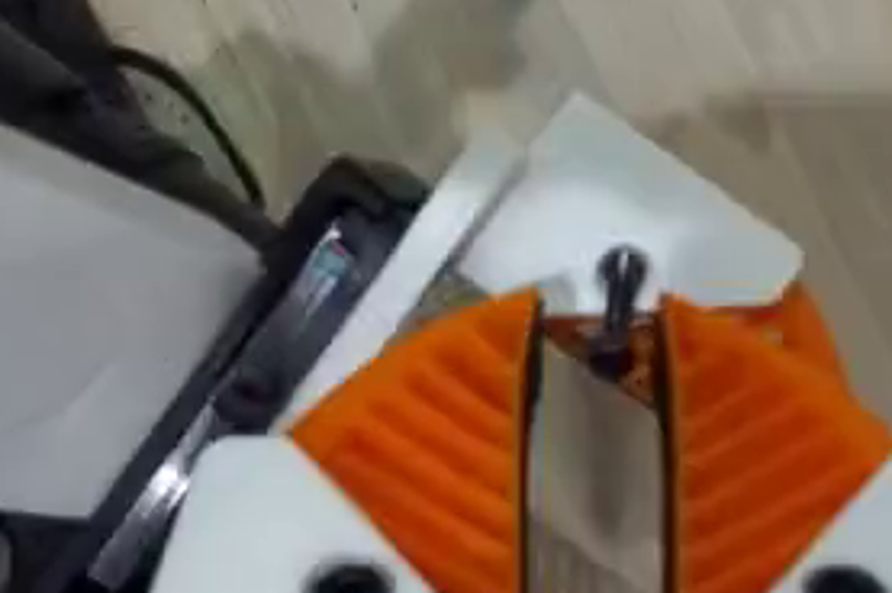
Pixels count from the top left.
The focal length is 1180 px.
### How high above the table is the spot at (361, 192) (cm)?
Relative to the table, the height of the spot at (361, 192) is 19.4 cm.

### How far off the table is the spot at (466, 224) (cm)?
The spot at (466, 224) is 18.9 cm above the table.

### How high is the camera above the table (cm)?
The lens's height over the table is 38.5 cm.

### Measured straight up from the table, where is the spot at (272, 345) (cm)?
The spot at (272, 345) is 19.8 cm above the table.

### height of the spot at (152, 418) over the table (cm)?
The spot at (152, 418) is 20.7 cm above the table.

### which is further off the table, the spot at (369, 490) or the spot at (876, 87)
The one that's higher is the spot at (369, 490).

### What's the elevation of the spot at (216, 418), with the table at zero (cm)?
Relative to the table, the height of the spot at (216, 418) is 20.1 cm.

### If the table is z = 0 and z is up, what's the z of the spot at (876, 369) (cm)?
Relative to the table, the height of the spot at (876, 369) is 0.0 cm.

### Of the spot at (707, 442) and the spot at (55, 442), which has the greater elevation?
The one that's higher is the spot at (707, 442).

